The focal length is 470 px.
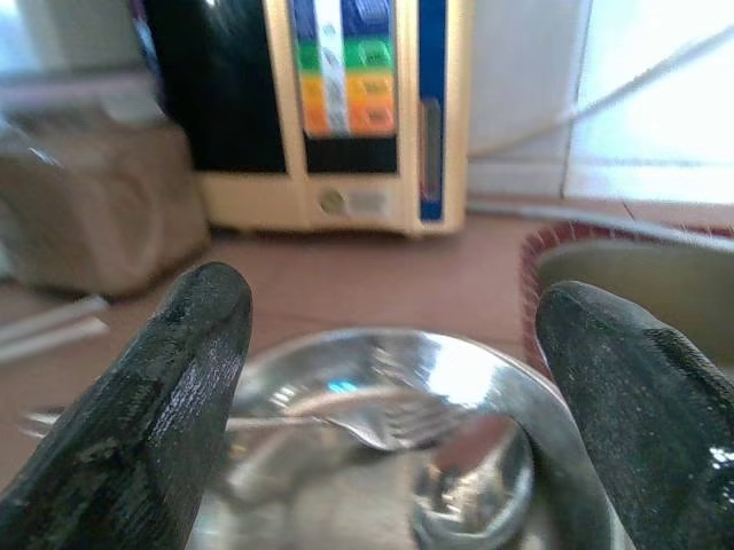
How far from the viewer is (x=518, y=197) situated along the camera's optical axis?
48.6 centimetres

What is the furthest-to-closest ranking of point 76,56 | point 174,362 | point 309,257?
point 309,257 → point 76,56 → point 174,362

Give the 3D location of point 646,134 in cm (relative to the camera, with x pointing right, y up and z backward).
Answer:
(26.6, 13.2, -44.2)

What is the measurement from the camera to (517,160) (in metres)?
0.481

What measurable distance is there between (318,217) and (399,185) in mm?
71

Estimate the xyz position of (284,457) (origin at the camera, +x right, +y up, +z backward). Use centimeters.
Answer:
(-3.6, -7.8, -19.4)

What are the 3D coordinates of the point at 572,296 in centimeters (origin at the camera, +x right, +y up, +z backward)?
(4.0, -0.5, -9.1)

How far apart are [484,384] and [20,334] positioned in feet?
0.957

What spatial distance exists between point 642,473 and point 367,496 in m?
0.137

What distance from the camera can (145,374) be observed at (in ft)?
0.211

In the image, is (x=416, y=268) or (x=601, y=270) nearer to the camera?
(x=416, y=268)

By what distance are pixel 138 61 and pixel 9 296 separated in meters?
0.201

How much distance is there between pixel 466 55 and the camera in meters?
0.309

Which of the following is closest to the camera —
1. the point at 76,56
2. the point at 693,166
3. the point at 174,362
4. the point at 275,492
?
the point at 174,362

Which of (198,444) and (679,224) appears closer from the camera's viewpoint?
(198,444)

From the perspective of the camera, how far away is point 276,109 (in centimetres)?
34.0

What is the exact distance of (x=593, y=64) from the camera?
427mm

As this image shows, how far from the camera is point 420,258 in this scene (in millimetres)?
372

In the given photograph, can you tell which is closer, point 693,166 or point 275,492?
point 275,492

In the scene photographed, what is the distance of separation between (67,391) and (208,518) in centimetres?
12.9

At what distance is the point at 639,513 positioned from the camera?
6.8 centimetres

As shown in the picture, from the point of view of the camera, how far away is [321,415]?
0.682 ft

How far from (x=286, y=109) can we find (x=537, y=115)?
259mm
